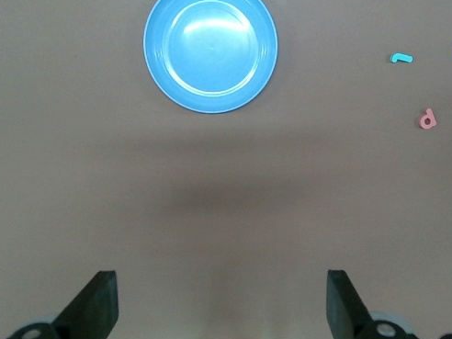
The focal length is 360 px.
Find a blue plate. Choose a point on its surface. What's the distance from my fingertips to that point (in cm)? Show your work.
Where the fingertips would meet: at (223, 278), depth ≈ 16.4 cm
Blue plate: at (210, 36), depth ≈ 54.0 cm
Forward = object depth − fingertip depth = 54.0 − 16.4 = 37.6 cm
Right of the fingertips ≈ -4.2 cm
Down from the fingertips ≈ -22.5 cm
Total distance = √(forward² + right² + down²) = √(37.6² + (-4.2)² + (-22.5)²) = 44.0 cm
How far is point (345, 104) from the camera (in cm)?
57.9
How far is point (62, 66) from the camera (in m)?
0.543
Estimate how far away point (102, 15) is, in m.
0.530
